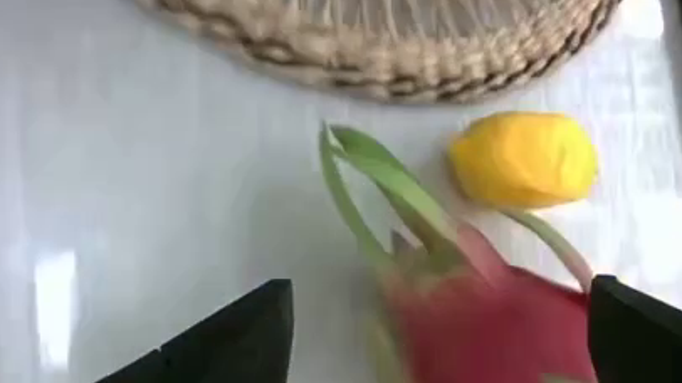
**Question:** Can you confirm the jaws are lined up with the lemon near 526,160 to within 2 centimeters? Reply YES or NO.
**Answer:** NO

**Question:** Can you confirm the jaws are lined up with the pink dragon fruit near 513,370 to within 3 centimeters? Reply YES or NO.
**Answer:** NO

**Question:** tcp to the lemon near 526,160 along the approach axis, how far
**Answer:** 12.6 centimeters

**Question:** fingertips to the pink dragon fruit near 513,370, forward component along the approach axis only?
**Answer:** 4.9 centimeters

